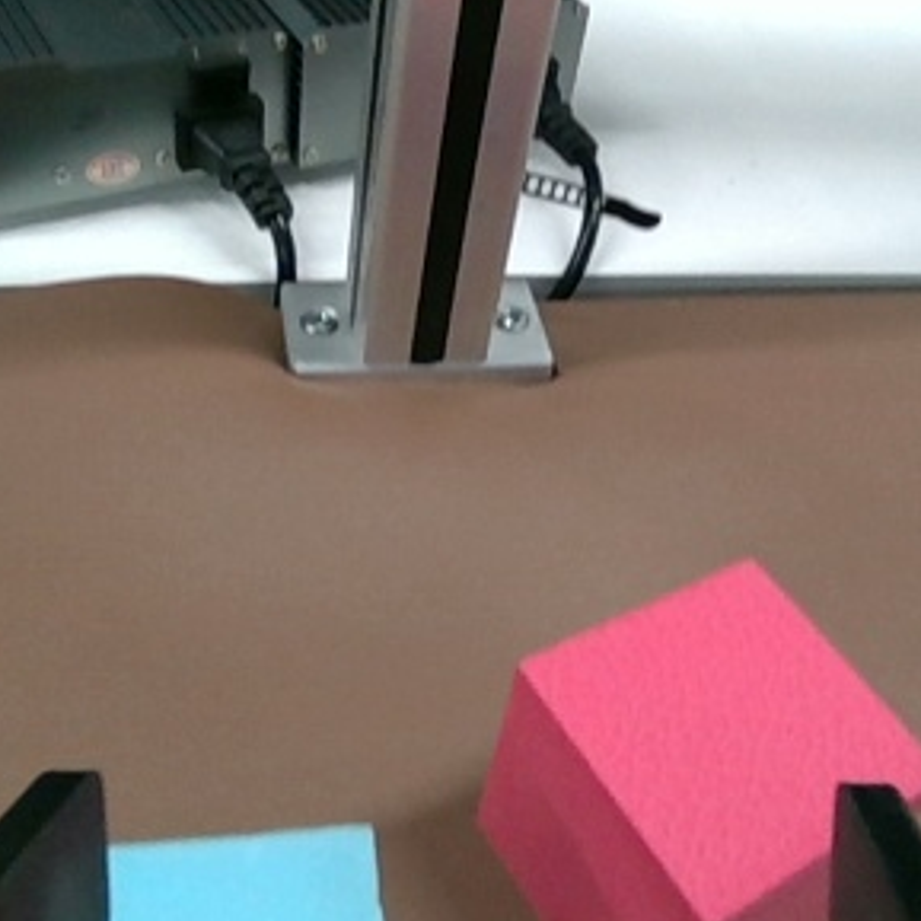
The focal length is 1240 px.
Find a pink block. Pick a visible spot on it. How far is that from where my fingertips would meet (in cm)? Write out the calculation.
Where the fingertips would meet: pixel (470, 844), depth ≈ 16.4 cm
Pink block: pixel (677, 747), depth ≈ 22.7 cm
Ahead = object depth - fingertip depth = 22.7 - 16.4 = 6.3 cm
Right of the fingertips ≈ 3.4 cm
Down from the fingertips ≈ 0.6 cm
Total distance = √(ahead² + right² + down²) = √(6.3² + 3.4² + 0.6²) = 7.2 cm
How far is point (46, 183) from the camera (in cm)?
40.7
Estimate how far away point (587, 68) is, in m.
0.563
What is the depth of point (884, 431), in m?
0.396
